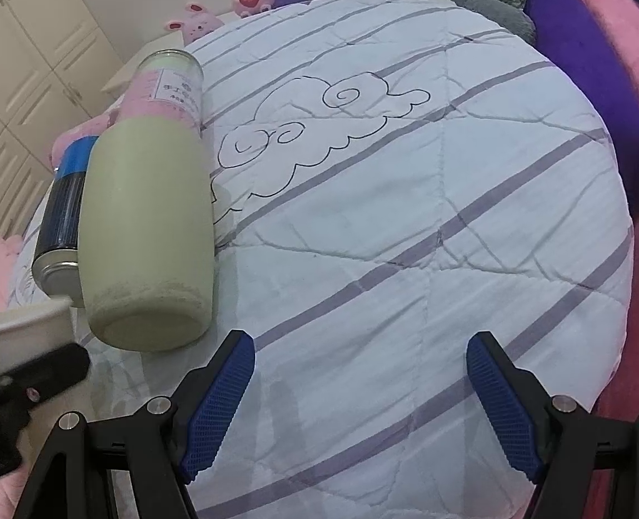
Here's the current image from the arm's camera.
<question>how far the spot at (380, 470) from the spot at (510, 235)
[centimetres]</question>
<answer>10.8 cm.</answer>
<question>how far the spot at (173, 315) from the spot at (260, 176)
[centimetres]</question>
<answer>10.0 cm.</answer>
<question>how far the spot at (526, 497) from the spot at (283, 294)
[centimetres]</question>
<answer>13.4 cm.</answer>
